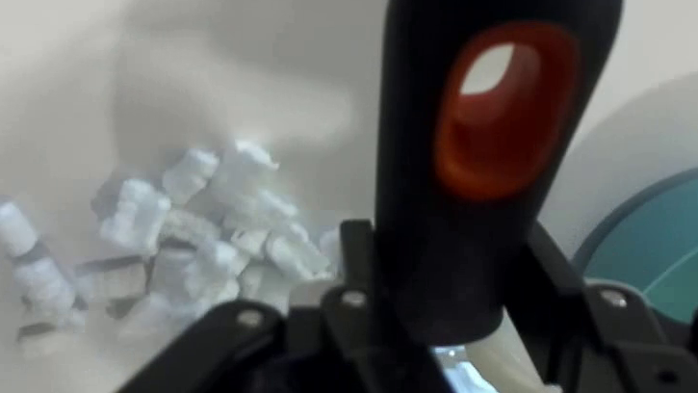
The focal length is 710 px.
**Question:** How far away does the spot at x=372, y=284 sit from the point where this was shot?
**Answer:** About 134 millimetres.

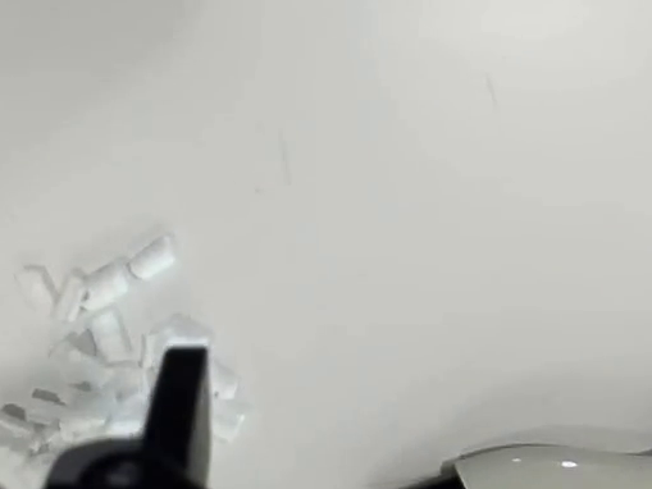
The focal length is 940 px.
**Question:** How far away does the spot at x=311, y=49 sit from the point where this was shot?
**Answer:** About 568 millimetres.

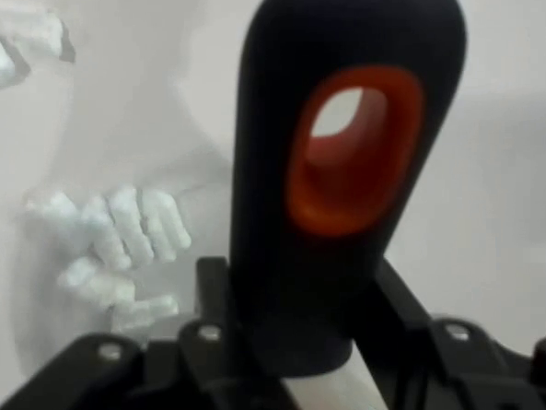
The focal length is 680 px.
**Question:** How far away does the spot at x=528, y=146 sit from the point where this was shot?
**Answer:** About 293 millimetres.

